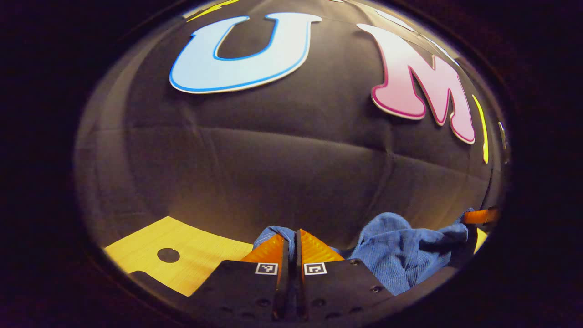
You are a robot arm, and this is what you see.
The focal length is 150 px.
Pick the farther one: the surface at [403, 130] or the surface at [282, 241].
surface at [403, 130]

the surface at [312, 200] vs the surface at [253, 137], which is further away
surface at [312, 200]

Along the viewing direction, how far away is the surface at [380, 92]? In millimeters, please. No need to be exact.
148

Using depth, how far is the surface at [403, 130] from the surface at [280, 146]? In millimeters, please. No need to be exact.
186

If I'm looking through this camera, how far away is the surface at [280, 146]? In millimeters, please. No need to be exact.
189

